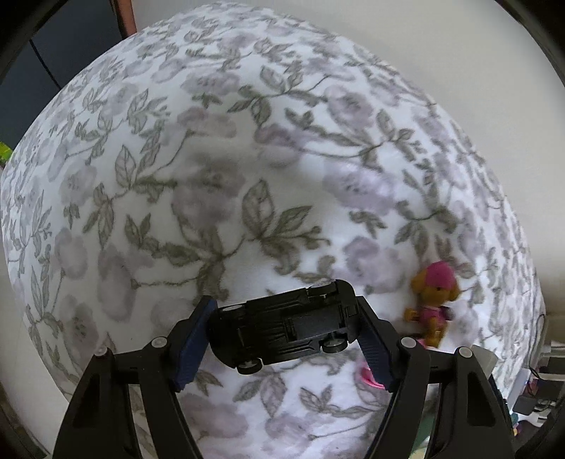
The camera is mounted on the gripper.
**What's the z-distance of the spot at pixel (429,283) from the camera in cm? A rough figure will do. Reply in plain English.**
About 16 centimeters.

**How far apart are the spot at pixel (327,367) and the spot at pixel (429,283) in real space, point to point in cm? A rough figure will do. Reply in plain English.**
It's about 12 centimeters.

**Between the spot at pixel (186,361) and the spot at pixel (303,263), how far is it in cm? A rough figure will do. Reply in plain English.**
Around 12 centimeters, point to point.

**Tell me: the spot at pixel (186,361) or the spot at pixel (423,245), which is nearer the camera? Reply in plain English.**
I'd say the spot at pixel (186,361).

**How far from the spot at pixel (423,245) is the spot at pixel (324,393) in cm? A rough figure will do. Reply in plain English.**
About 17 centimeters, straight-line.

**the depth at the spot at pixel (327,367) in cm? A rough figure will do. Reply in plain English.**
I'd say 16 centimeters.

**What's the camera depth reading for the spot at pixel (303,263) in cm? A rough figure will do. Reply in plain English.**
It's 17 centimeters away.

